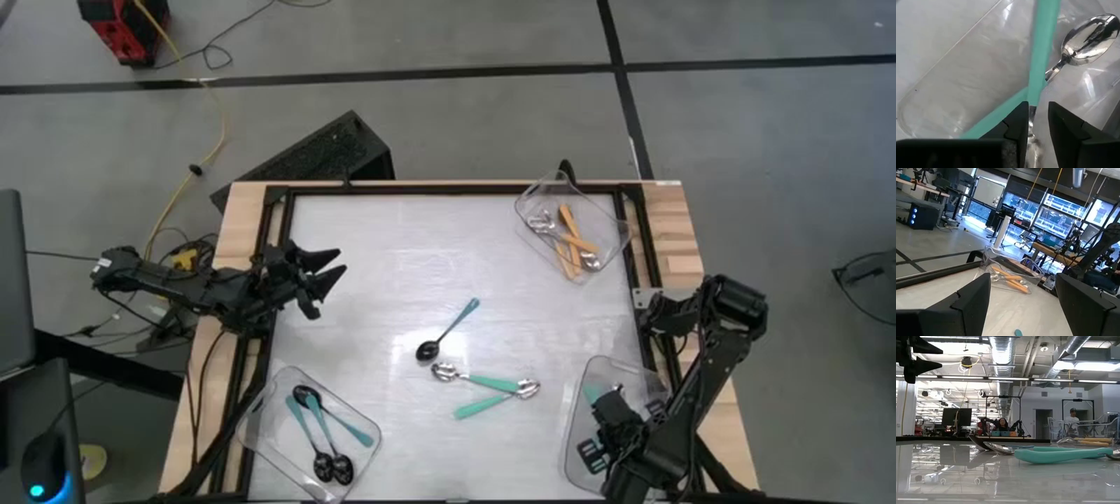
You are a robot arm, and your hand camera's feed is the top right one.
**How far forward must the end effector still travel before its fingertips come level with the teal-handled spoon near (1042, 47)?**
Around 5.9 centimeters to go.

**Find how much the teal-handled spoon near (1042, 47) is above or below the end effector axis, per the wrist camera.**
Estimate: 3.4 centimeters up.

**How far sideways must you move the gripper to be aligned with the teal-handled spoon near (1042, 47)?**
0.8 centimeters to the right, more or less.

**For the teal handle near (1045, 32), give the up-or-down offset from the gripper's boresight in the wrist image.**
Roughly 4.7 centimeters up.

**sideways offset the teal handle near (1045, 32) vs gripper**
I'd say 1.1 centimeters to the right.

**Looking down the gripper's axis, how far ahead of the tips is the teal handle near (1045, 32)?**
About 6.2 centimeters along the axis.

